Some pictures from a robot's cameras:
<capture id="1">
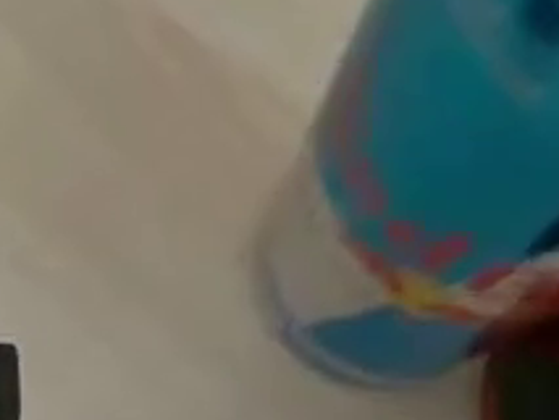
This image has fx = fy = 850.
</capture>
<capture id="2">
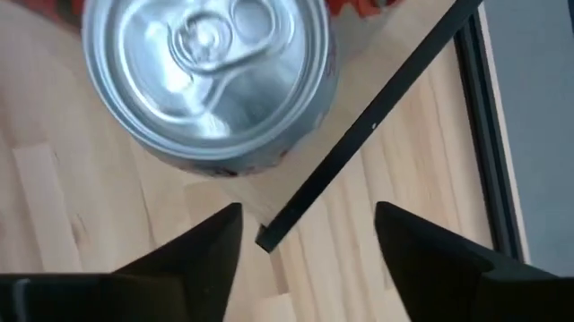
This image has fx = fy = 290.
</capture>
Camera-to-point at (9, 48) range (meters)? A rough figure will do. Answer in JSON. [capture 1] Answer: {"result_m": 0.20}
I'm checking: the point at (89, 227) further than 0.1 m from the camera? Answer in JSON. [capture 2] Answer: {"result": true}
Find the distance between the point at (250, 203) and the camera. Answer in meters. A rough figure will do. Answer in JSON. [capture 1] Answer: {"result_m": 0.20}
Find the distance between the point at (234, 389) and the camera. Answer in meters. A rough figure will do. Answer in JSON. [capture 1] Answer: {"result_m": 0.19}
